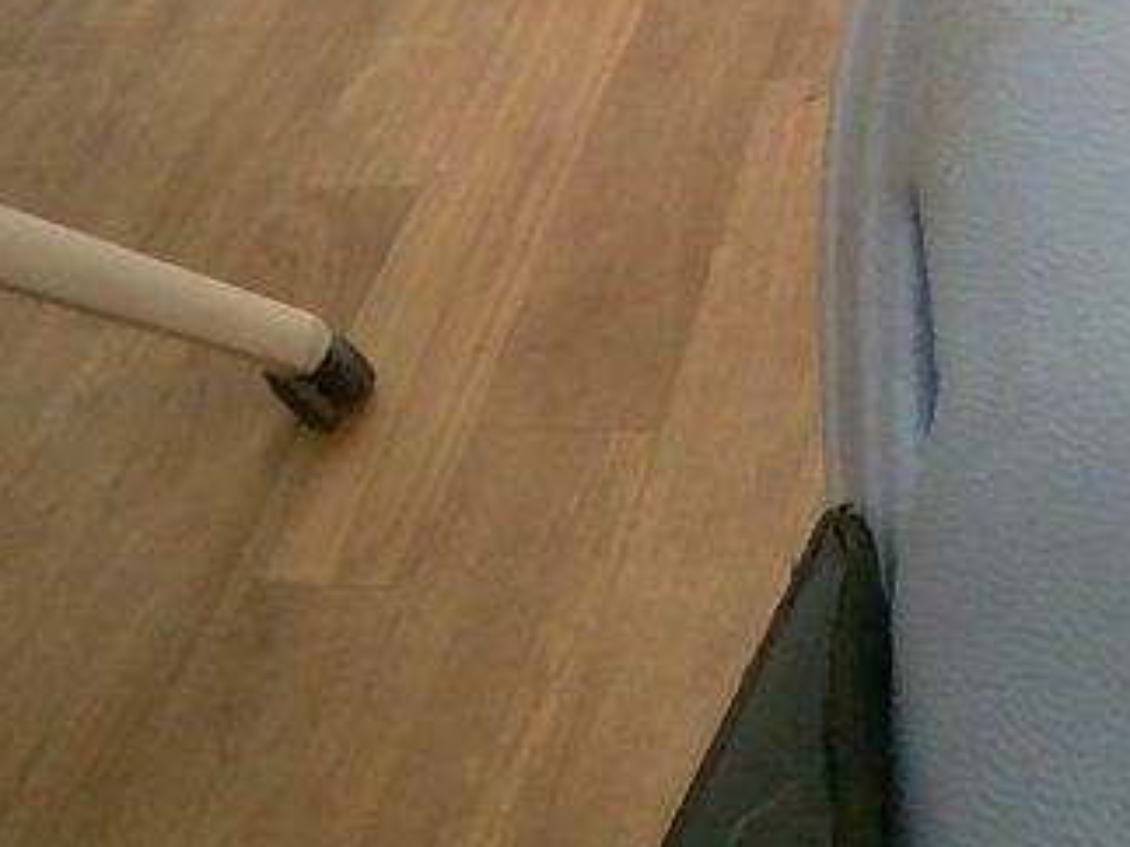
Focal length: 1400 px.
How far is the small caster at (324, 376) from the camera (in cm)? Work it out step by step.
True size: about 4.9 cm
Endpoints: (291, 410), (353, 348)
Apparent size = sqrt((353 - 291)^2 + (410 - 348)^2) = 88 px
Distance = focal length * true size / apparent size = 1400 * 4.9 / 88 = 78.0 cm
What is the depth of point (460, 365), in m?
0.80
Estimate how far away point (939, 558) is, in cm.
7.4
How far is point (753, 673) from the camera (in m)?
0.07
